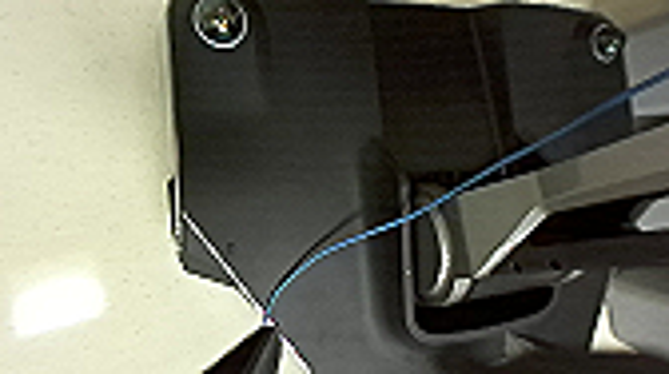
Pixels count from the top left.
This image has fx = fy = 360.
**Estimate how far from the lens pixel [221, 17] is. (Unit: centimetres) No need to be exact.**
37

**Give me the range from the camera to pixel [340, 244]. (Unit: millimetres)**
381

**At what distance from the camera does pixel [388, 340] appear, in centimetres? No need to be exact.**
39

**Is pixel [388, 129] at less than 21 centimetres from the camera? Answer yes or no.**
No

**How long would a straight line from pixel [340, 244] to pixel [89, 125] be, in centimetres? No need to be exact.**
51

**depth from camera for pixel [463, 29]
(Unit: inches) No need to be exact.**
20

